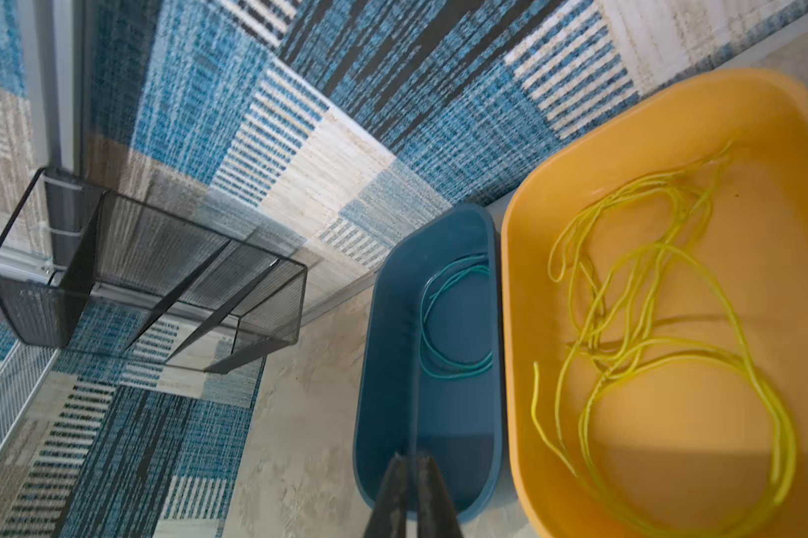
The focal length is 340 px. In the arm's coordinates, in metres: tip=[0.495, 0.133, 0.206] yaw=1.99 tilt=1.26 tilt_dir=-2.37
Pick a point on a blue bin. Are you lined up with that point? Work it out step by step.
Blue bin: pixel (418, 413)
Going straight down, the gripper lands at: (628, 512)
Gap right in the image ~ -0.178 m
Gap up in the image ~ 0.097 m
Image right, in the arm's axes = (cos(yaw), sin(yaw)) = (cos(1.99), sin(1.99)) = (-0.407, 0.913)
Image up, in the arm's axes = (-sin(yaw), cos(yaw)) = (-0.913, -0.407)
Move = gap right * image right + gap up * image up = -0.178 * (-0.407, 0.913) + 0.097 * (-0.913, -0.407) = (-0.016, -0.202) m
New position = tip + move = (0.495, 0.133) + (-0.016, -0.202) = (0.479, -0.069) m
Distance to move = sqrt((-0.016)**2 + (-0.202)**2) = 0.203 m
Lined up (within 0.02 m)? 0.203 >= 0.02, so no
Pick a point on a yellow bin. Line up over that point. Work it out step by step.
Yellow bin: pixel (794, 248)
Going straight down, the gripper lands at: (628, 512)
Gap right in the image ~ 0.124 m
Gap up in the image ~ 0.108 m
Image right, in the arm's axes = (cos(yaw), sin(yaw)) = (cos(1.99), sin(1.99)) = (-0.407, 0.913)
Image up, in the arm's axes = (-sin(yaw), cos(yaw)) = (-0.913, -0.407)
Move = gap right * image right + gap up * image up = 0.124 * (-0.407, 0.913) + 0.108 * (-0.913, -0.407) = (-0.149, 0.069) m
New position = tip + move = (0.495, 0.133) + (-0.149, 0.069) = (0.346, 0.202) m
Distance to move = sqrt((-0.149)**2 + 0.069**2) = 0.164 m
Lined up before moving (within 0.02 m)? 0.164 >= 0.02, so no
